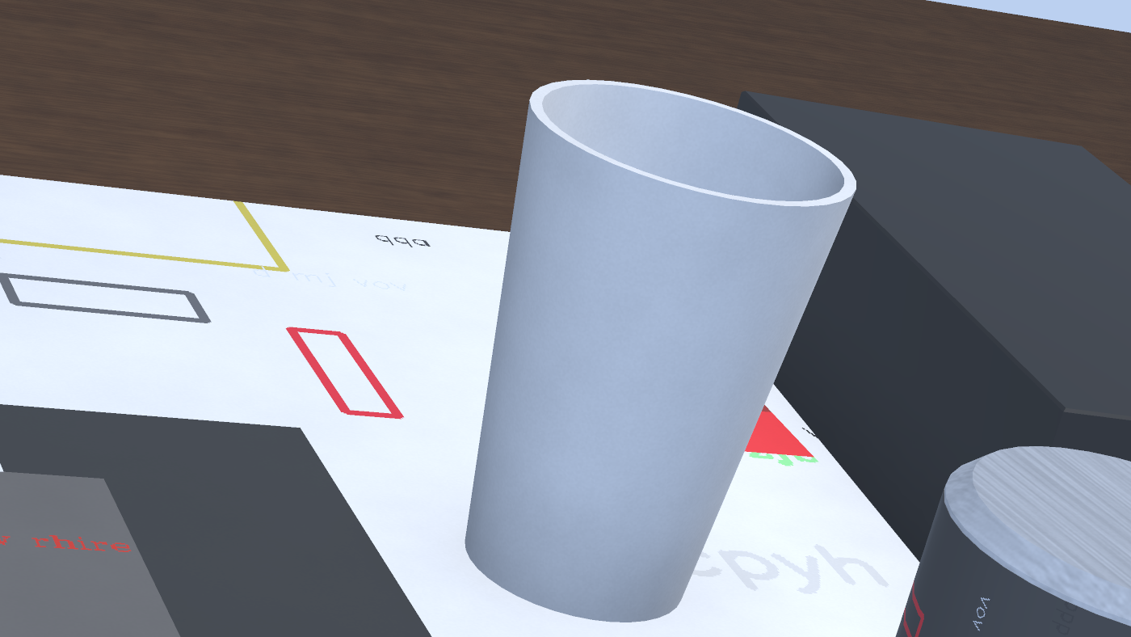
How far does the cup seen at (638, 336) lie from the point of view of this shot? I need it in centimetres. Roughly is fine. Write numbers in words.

Sixty-seven centimetres

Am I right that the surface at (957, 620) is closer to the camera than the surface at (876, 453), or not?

Yes

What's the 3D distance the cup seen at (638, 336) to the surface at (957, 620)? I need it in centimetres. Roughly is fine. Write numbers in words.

Sixteen centimetres

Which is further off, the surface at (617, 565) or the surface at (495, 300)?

The surface at (495, 300)

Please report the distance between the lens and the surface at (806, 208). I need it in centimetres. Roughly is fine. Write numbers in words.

Sixty-seven centimetres

